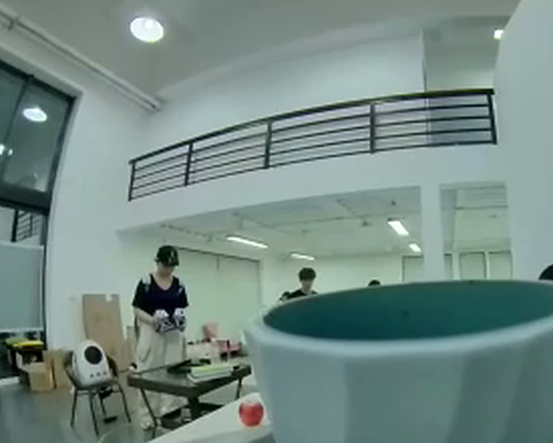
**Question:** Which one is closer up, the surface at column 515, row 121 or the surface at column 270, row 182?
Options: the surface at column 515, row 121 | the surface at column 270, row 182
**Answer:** the surface at column 515, row 121

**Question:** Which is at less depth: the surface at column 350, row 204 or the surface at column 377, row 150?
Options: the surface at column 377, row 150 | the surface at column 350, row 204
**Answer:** the surface at column 377, row 150

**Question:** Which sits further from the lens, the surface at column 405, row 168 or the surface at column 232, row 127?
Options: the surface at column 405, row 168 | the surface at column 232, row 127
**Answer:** the surface at column 232, row 127

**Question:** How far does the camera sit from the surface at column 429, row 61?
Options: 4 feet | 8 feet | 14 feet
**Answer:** 14 feet

